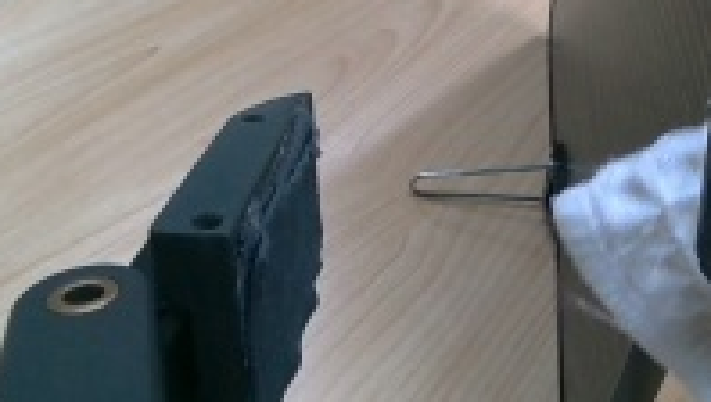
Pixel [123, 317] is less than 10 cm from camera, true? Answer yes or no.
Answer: Yes.
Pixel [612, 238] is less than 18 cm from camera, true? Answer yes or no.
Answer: Yes.
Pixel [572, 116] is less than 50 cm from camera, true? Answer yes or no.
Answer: Yes.
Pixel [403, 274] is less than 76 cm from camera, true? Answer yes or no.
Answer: Yes.
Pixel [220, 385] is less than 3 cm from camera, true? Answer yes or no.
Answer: No.
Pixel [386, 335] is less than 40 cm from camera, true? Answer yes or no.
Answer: Yes.
